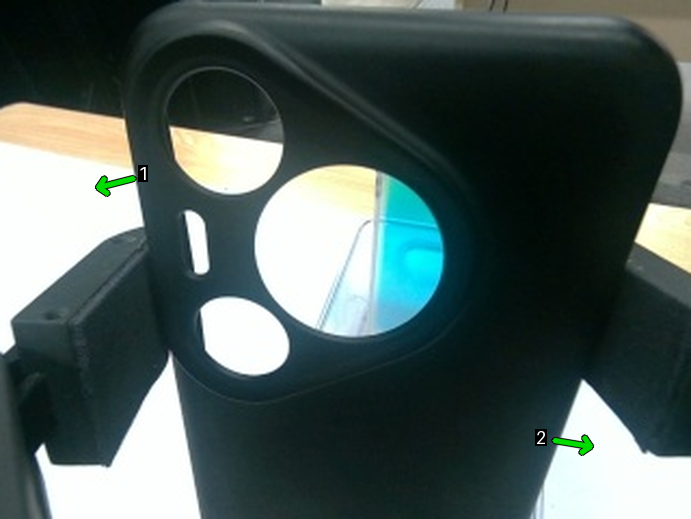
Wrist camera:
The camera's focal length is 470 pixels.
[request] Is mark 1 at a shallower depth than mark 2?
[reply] No
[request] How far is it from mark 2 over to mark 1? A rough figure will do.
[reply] Looks like 0.42 m.
